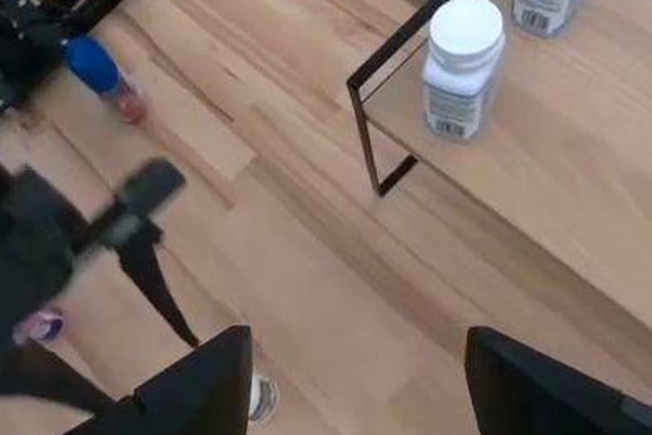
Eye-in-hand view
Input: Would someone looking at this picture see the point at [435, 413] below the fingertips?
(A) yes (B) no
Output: A
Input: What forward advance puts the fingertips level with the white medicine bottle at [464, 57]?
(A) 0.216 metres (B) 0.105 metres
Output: A
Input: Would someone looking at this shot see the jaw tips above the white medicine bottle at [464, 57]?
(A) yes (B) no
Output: B
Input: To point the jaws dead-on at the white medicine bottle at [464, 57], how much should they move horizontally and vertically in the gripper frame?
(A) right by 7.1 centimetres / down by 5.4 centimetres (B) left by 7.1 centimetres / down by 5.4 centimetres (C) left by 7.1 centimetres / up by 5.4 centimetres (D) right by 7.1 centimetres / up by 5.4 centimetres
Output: D
